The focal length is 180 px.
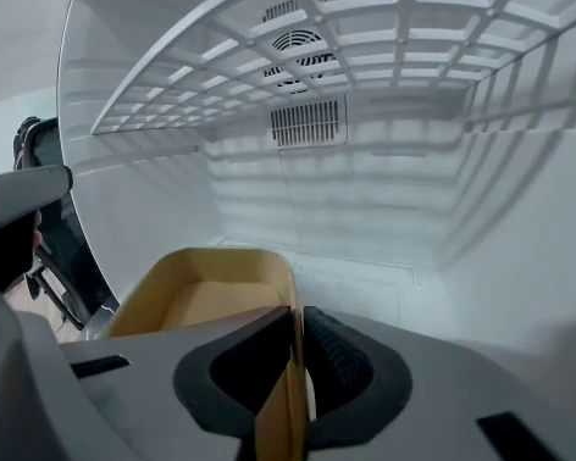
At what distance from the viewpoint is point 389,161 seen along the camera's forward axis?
0.176 m

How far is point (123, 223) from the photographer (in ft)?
0.624

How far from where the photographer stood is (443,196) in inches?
6.22

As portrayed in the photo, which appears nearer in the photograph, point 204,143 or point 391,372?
point 391,372

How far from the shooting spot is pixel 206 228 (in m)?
0.309

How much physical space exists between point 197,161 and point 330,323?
295 millimetres

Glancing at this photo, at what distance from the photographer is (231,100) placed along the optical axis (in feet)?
0.528

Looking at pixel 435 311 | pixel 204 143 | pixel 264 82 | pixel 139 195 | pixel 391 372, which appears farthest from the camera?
pixel 204 143

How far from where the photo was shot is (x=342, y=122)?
0.183m

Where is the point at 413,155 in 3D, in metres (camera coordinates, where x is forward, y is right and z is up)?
(0.160, 0.130, 0.077)

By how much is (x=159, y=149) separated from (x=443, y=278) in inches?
15.22

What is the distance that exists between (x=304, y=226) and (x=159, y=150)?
0.756 feet

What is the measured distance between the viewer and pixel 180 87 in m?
0.099

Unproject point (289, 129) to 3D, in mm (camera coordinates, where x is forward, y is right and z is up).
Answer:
(213, 2, 126)

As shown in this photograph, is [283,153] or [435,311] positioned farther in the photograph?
[283,153]

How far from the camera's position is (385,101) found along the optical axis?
0.152 meters

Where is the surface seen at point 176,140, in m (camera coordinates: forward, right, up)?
(0.233, -0.166, 0.130)

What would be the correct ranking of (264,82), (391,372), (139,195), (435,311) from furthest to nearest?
(139,195) → (435,311) → (264,82) → (391,372)

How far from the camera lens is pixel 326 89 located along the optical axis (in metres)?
0.144

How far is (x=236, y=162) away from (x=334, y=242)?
0.619ft

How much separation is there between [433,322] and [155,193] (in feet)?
1.180

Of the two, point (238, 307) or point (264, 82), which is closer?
point (264, 82)

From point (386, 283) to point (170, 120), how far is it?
32.6 centimetres
